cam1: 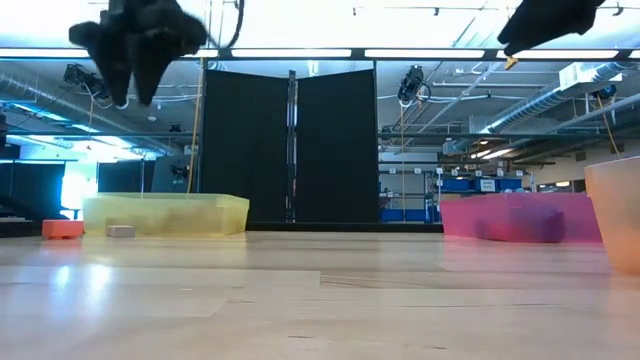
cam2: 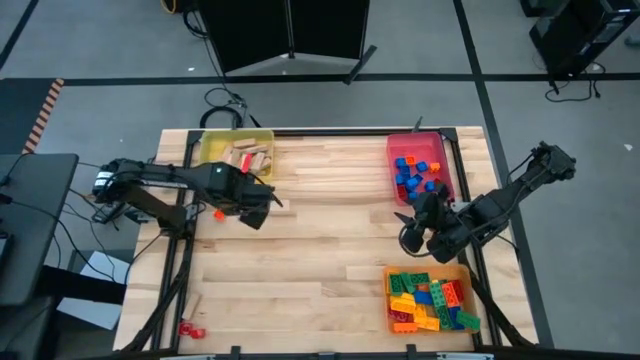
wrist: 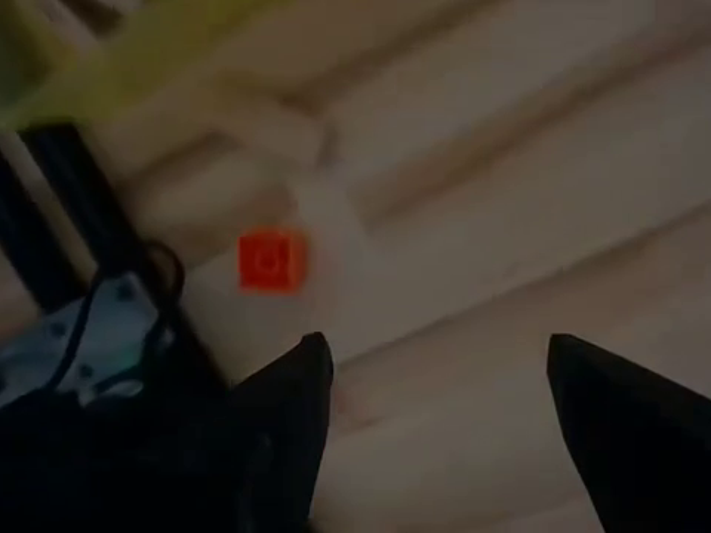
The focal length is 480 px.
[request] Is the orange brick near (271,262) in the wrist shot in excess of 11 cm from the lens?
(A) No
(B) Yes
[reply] (B)
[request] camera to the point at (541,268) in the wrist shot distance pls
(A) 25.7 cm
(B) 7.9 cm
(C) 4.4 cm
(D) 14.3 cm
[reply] (A)
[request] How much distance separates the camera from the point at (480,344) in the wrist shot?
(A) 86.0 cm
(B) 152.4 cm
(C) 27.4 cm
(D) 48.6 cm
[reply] (C)
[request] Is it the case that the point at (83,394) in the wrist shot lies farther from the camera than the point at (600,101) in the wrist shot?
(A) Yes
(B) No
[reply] (A)
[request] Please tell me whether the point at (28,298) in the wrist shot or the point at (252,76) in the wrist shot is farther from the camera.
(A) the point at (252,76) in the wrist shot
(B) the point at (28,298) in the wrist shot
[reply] (B)
